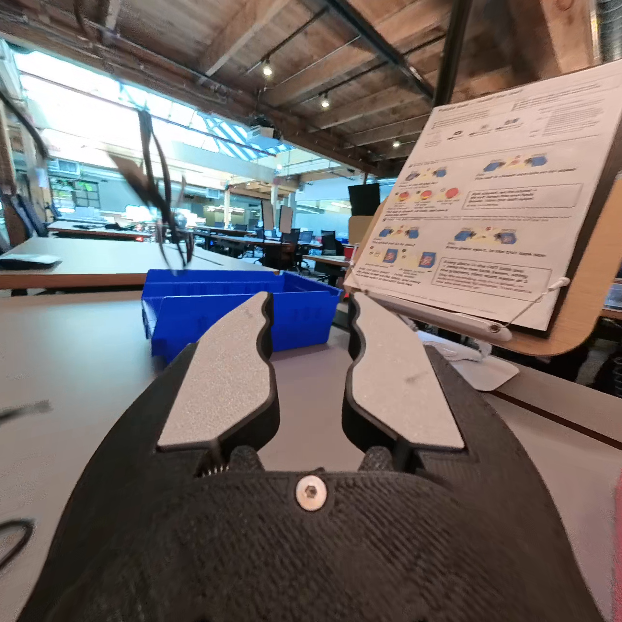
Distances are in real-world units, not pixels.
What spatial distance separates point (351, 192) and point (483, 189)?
71.59 inches

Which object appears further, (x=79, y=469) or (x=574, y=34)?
(x=574, y=34)

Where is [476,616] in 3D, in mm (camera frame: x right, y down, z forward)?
(24, 44, 37)

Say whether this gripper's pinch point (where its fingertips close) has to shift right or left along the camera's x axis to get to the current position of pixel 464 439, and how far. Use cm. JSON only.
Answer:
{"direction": "right", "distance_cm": 3.7}

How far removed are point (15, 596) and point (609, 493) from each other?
416 mm

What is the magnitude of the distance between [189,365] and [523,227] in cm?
43.5

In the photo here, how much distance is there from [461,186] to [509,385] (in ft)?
1.06

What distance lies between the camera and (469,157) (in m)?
0.44

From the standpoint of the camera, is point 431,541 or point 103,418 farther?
point 103,418

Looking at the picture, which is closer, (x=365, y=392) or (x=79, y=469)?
(x=365, y=392)

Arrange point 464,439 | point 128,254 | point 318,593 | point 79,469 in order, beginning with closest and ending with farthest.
point 318,593, point 464,439, point 79,469, point 128,254

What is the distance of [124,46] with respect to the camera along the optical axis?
12.576ft

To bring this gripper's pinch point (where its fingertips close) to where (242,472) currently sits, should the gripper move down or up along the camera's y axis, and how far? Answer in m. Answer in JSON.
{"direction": "down", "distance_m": 0.041}

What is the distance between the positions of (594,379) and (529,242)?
5.655 feet

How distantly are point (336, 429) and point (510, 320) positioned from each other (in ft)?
0.80

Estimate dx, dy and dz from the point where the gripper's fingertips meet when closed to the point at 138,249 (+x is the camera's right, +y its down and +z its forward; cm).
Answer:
(-81.7, -28.1, 108.9)

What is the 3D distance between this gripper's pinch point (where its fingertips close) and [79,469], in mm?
224

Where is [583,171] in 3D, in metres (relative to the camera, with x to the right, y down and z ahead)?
(0.346, -0.176, 0.331)

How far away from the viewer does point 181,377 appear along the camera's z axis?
7.9 centimetres

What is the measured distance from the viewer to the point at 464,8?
0.68 meters

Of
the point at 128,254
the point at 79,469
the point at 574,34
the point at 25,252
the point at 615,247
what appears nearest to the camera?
the point at 79,469

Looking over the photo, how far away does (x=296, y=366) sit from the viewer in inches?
15.38

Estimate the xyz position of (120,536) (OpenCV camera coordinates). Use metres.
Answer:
(-0.033, 0.039, 0.045)

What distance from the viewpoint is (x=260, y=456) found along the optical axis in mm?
227

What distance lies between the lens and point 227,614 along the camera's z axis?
0.122 ft

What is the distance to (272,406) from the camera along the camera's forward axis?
0.07 m

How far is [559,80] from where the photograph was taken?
416mm
